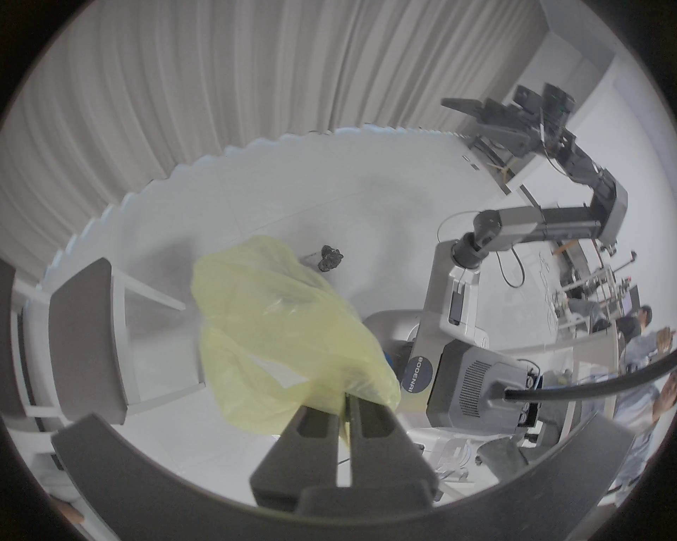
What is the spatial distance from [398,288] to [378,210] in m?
0.481

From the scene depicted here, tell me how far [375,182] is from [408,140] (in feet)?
3.072

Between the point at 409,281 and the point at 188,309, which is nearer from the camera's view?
the point at 188,309

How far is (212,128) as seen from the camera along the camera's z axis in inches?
30.76

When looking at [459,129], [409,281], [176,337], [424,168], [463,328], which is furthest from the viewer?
[459,129]

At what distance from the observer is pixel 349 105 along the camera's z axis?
113.2 centimetres

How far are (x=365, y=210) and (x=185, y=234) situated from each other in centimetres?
96.7

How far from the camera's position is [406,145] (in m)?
1.450

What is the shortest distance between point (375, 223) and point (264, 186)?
25.90 inches

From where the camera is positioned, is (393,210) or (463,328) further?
(393,210)

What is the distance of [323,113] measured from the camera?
1.107 meters

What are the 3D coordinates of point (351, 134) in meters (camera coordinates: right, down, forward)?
(0.105, -1.165, 1.322)

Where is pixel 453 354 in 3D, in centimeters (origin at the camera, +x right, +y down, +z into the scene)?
(22.3, 16.0, 30.1)

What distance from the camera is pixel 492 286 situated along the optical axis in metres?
1.131

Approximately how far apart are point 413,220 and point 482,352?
3.125 feet

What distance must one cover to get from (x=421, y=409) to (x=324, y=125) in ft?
5.604

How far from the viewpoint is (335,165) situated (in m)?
1.113

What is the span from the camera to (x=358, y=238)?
940 mm

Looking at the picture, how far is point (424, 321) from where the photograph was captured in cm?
40.8

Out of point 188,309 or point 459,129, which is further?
point 459,129

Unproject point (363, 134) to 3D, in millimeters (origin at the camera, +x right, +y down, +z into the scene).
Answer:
(214, -1213, 1366)

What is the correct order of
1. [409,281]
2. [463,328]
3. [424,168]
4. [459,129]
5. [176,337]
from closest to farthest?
[463,328]
[176,337]
[409,281]
[424,168]
[459,129]

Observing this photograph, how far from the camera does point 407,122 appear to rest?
5.022ft
